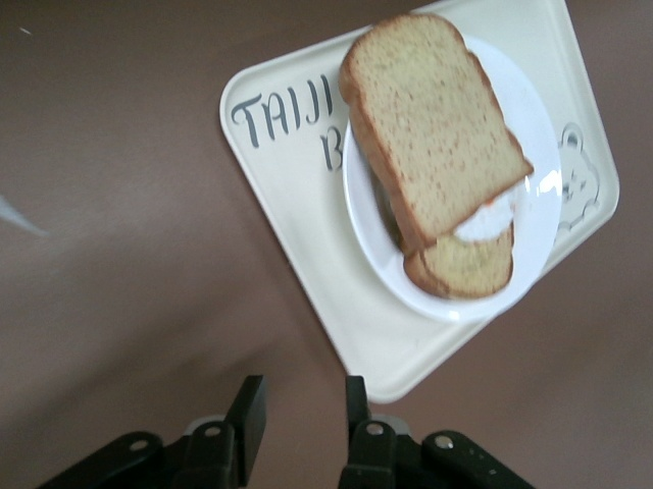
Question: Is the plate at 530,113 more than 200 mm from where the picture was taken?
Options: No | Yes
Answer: Yes

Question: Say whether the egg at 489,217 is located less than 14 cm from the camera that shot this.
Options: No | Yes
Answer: No

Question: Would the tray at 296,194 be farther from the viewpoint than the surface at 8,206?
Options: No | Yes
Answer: Yes

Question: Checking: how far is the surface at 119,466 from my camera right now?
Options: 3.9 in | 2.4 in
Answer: 3.9 in

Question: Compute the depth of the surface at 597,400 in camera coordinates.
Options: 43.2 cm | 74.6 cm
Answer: 43.2 cm

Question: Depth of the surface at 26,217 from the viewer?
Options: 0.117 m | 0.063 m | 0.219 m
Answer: 0.219 m

